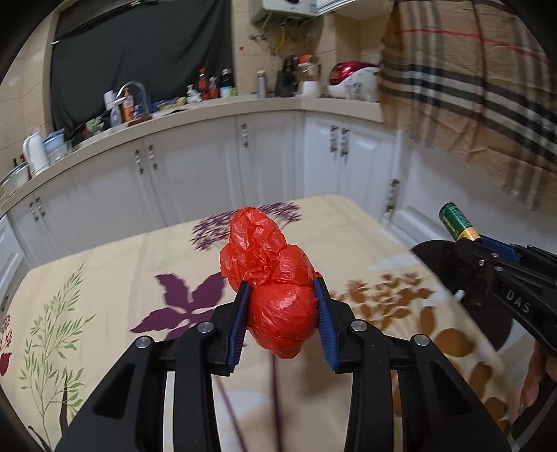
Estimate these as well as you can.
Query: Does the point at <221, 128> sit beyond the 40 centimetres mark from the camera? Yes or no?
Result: Yes.
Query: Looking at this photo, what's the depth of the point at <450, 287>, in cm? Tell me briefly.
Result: From the viewpoint of this photo, the point at <450, 287> is 38.6 centimetres away.
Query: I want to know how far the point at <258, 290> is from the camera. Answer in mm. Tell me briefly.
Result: Measured from the camera, the point at <258, 290> is 106 millimetres away.
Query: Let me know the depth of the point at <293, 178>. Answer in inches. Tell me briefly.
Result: The distance from the camera to the point at <293, 178> is 46.9 inches.
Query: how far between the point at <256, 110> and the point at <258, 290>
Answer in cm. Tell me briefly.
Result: Straight-line distance, the point at <256, 110> to the point at <258, 290>: 98.5 centimetres.
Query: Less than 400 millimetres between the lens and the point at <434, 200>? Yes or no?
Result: No.
